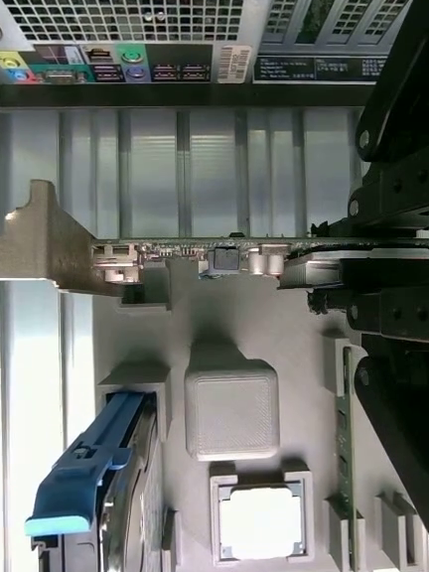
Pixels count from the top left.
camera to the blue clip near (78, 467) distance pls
~11.5 cm

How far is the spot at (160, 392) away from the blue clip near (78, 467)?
~10.0 cm

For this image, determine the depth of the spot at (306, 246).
~13.1 cm

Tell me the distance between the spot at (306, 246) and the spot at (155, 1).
~14.4 cm

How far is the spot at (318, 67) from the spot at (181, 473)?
~27.9 cm

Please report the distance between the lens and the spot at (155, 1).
~18.3 cm

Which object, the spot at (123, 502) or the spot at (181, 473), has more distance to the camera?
The spot at (181, 473)

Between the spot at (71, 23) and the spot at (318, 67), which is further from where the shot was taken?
The spot at (318, 67)

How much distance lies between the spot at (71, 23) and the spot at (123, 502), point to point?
~21.5 cm

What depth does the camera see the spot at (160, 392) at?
~21.5 cm

